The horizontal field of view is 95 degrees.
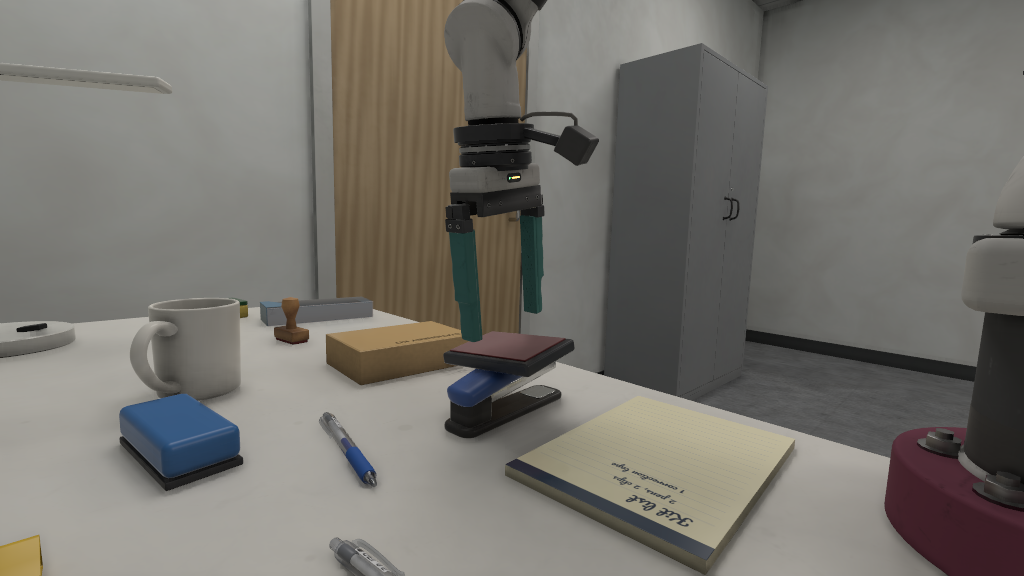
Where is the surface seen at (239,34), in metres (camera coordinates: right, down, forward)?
(-0.764, -0.711, 1.330)

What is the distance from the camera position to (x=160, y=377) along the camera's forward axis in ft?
1.55

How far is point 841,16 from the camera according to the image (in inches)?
136.32

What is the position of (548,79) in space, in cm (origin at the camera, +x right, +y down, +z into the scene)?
(17.0, -96.8, 220.2)

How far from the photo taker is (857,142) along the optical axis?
3.45 m

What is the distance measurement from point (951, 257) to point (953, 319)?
16.18 inches

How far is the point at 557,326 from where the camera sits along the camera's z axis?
96.20 inches

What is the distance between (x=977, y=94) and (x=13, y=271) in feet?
15.24

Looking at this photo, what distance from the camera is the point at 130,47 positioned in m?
1.17

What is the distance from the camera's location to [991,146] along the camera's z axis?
2960 millimetres

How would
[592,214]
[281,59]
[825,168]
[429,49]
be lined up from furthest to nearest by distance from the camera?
[825,168]
[592,214]
[429,49]
[281,59]

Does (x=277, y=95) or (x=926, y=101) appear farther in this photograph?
(x=926, y=101)

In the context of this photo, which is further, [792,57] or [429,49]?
[792,57]

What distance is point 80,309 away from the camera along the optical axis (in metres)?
1.16

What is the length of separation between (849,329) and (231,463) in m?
4.22

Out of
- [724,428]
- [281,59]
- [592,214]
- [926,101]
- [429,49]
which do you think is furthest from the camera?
[926,101]

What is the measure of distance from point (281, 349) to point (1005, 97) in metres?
4.21

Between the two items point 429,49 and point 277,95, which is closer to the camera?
point 277,95

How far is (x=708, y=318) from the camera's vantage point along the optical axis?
2614 millimetres

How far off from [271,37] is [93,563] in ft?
4.96

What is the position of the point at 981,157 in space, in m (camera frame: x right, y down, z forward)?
(2.967, -0.825, 2.995)

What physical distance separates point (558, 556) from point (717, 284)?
8.651ft

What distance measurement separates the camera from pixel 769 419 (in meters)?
2.36
